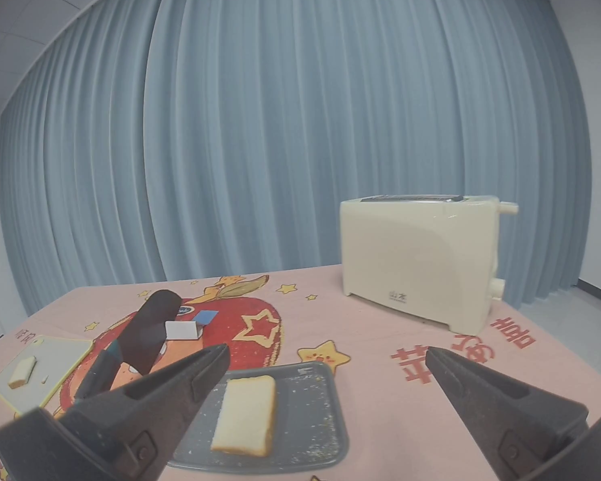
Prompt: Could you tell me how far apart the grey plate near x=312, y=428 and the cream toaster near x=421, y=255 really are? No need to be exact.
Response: 8 in

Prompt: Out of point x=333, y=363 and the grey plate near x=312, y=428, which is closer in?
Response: The grey plate near x=312, y=428

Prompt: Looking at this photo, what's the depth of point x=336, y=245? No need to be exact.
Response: 39 in

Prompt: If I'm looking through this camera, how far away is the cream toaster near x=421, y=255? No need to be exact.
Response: 9 in

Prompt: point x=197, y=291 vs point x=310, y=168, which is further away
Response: Point x=310, y=168

